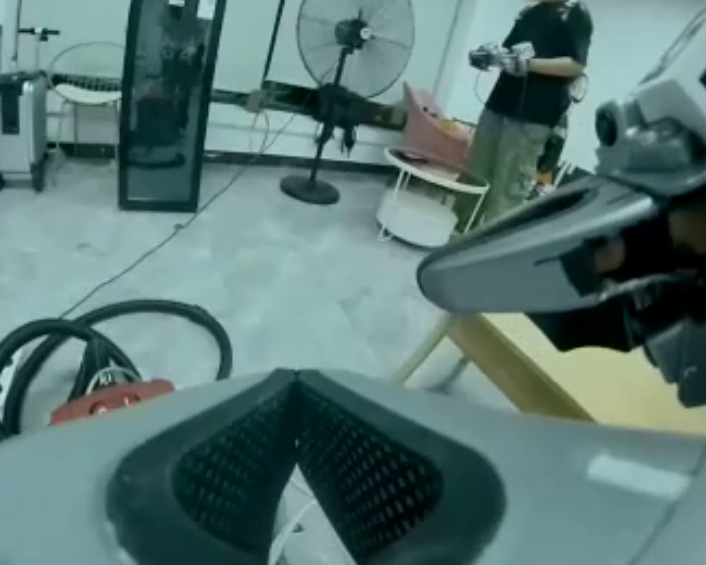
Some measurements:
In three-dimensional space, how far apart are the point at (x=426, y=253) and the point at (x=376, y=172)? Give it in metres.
1.391 meters.
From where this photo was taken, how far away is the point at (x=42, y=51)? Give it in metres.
1.117 meters.
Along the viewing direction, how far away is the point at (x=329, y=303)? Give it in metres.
1.279 meters.
